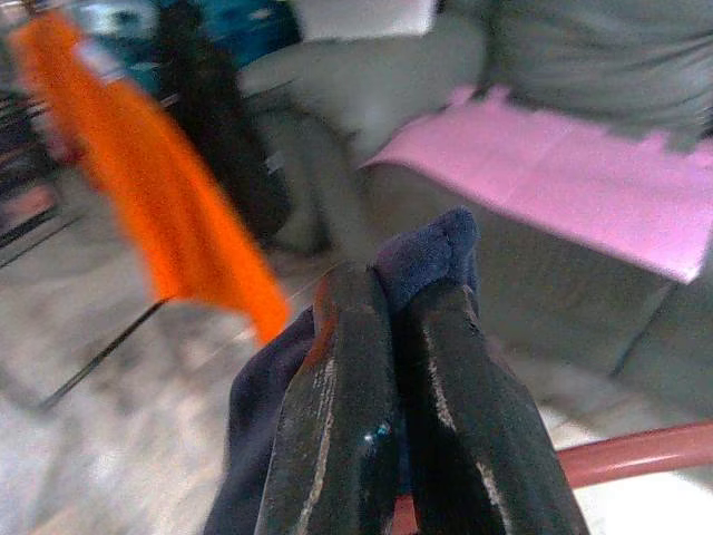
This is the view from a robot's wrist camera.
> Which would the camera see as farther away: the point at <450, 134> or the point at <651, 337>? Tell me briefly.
the point at <450, 134>
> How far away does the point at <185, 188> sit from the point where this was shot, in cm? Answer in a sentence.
I'd estimate 64.2cm.
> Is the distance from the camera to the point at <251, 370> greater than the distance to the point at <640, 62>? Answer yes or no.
no
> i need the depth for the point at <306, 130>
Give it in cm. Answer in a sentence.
Its depth is about 92.4cm.
